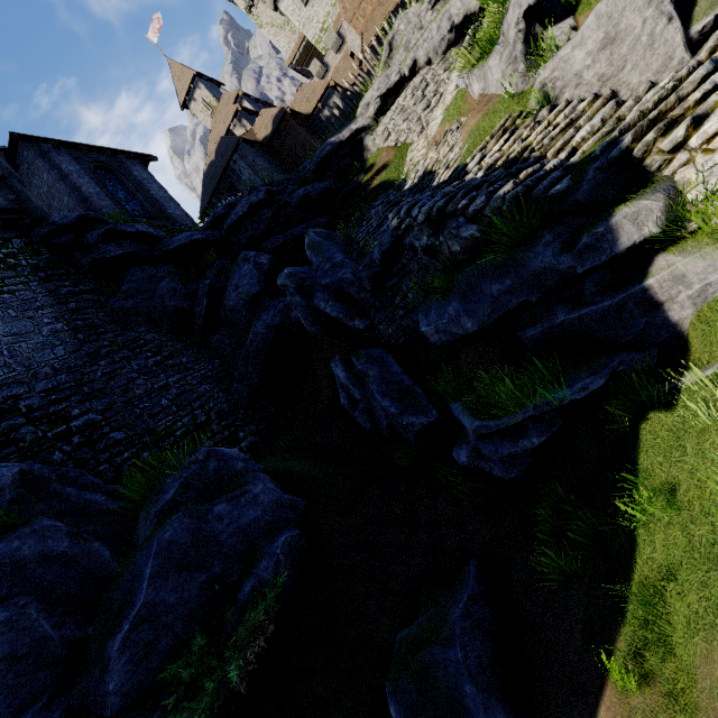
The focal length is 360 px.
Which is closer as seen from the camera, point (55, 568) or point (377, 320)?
point (55, 568)

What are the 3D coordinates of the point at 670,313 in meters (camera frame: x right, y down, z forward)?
(3.96, -0.58, 4.57)

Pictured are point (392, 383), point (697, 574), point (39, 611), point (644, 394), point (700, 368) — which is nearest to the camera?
point (697, 574)

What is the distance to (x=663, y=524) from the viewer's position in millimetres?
4164

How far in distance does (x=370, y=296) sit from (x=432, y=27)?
15.0 meters

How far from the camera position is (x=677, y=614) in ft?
11.8

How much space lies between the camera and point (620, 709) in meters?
3.60

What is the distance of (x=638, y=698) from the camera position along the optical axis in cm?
352

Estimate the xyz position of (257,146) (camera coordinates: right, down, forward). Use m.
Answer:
(-7.39, -15.47, 26.12)

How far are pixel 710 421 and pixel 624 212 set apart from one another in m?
2.61

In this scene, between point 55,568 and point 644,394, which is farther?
point 55,568

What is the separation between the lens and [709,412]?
404cm

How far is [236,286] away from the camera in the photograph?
617 inches

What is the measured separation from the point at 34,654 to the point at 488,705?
6770 mm

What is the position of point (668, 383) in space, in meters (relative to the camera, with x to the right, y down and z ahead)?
(4.07, 0.32, 4.73)

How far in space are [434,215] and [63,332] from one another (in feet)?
44.6

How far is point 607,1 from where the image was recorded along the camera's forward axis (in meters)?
6.00

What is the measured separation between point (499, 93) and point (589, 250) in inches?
282

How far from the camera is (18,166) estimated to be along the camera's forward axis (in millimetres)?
17422

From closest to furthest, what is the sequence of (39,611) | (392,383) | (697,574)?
(697,574), (39,611), (392,383)

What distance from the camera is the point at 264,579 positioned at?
21.7ft

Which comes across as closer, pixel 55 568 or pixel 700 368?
pixel 700 368

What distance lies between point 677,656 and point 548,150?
7.63m
